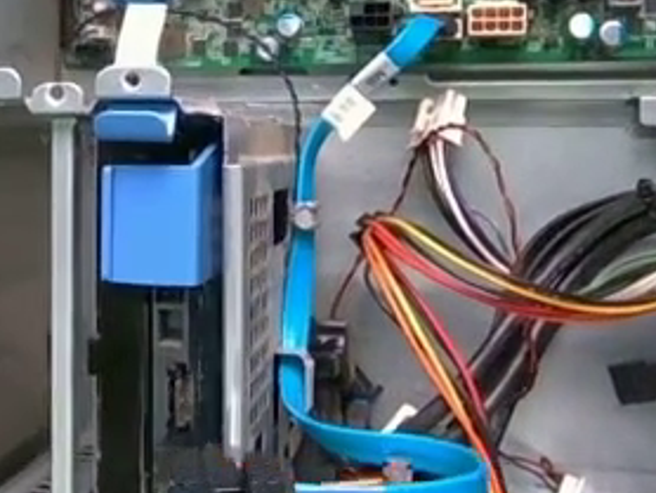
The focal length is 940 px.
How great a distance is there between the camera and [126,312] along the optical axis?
0.683 feet

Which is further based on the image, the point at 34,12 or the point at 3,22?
the point at 34,12

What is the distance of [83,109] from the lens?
0.659 ft

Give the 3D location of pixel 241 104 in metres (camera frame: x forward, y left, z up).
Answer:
(0.345, 0.032, 0.053)

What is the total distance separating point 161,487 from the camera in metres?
0.21

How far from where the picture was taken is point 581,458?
35.4 centimetres

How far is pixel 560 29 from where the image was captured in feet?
1.06

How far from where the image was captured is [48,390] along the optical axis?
1.135 ft

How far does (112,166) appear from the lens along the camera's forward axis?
0.20 m

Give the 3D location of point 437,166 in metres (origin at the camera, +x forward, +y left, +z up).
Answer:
(0.321, -0.036, 0.027)

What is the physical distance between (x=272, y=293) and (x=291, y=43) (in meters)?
0.11

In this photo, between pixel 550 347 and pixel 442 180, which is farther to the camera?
pixel 550 347

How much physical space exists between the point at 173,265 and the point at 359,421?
160 millimetres

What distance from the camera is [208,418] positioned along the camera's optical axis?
21.5 cm

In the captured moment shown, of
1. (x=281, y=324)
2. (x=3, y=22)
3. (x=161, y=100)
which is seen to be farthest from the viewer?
(x=3, y=22)

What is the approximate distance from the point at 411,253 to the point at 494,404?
0.05 meters

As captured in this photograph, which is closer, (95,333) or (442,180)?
(95,333)

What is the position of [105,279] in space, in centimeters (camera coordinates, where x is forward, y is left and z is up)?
(20.3, 4.9, -0.7)

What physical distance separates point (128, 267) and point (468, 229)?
0.14 metres

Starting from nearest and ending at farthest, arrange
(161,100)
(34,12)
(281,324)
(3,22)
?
(161,100), (281,324), (3,22), (34,12)

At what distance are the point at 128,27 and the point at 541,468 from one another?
21.1 centimetres

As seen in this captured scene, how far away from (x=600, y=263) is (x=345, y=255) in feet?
0.30

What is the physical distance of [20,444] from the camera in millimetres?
318
